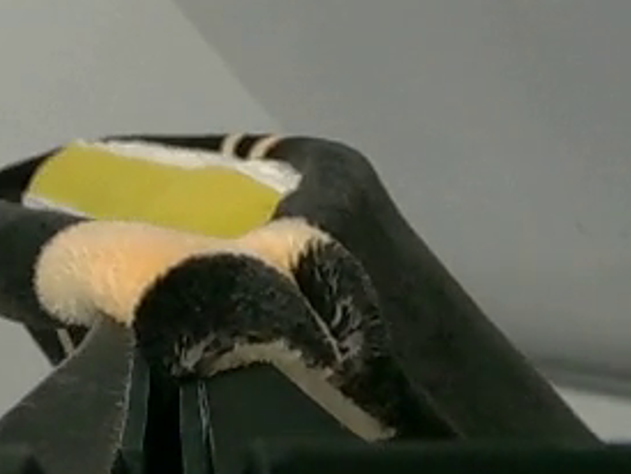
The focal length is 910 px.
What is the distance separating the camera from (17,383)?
1.01 m

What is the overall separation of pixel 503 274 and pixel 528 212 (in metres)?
0.14

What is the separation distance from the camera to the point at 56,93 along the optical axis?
1023 millimetres

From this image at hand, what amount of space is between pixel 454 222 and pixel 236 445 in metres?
1.00

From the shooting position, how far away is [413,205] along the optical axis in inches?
43.34

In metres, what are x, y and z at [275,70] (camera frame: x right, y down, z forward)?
(-0.049, -0.197, 1.064)

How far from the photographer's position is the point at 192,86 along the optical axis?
111.3 cm

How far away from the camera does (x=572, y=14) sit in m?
0.74

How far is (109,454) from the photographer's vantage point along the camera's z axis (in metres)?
0.07

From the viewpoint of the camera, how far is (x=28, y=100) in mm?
1007

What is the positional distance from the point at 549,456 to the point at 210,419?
0.173ft

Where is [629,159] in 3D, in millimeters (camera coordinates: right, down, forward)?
(269, -69, 830)

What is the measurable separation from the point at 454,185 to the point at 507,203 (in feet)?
0.20

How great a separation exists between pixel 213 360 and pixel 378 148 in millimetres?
966

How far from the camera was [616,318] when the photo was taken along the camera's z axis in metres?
1.03

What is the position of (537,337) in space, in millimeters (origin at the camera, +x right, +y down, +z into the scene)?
(260, 117, 1150)

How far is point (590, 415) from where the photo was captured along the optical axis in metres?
1.10
